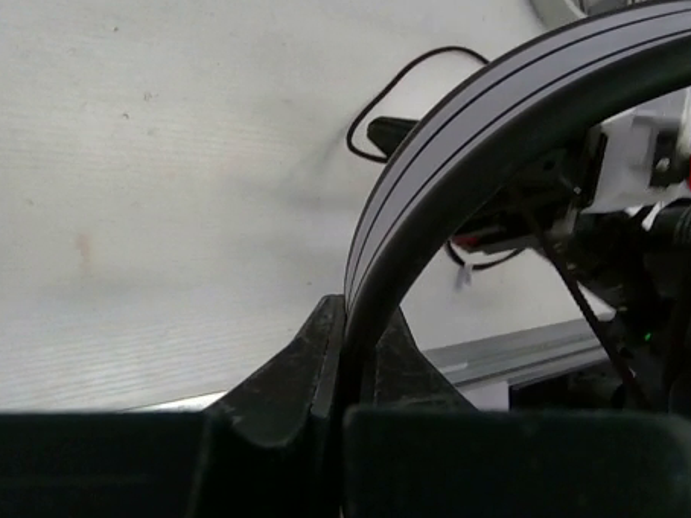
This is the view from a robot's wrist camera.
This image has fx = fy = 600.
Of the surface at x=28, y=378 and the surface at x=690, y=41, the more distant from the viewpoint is the surface at x=28, y=378.
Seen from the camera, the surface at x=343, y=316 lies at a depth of 127mm.
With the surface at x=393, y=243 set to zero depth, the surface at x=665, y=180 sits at 172mm.
